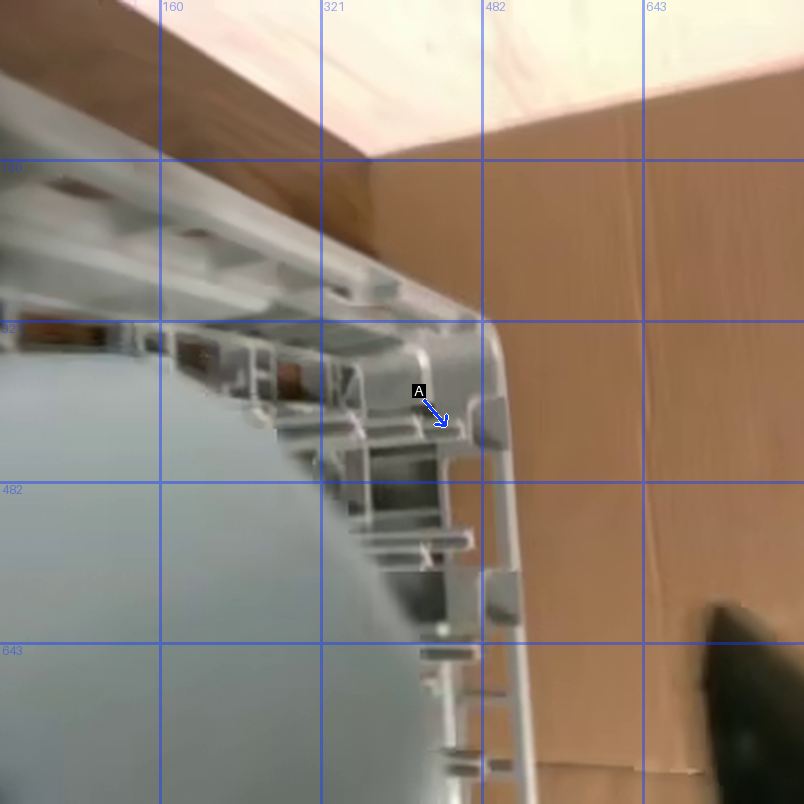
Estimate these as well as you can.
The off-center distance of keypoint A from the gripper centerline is 2.4 centimeters to the left.
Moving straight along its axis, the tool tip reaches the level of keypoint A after 29.1 centimeters.
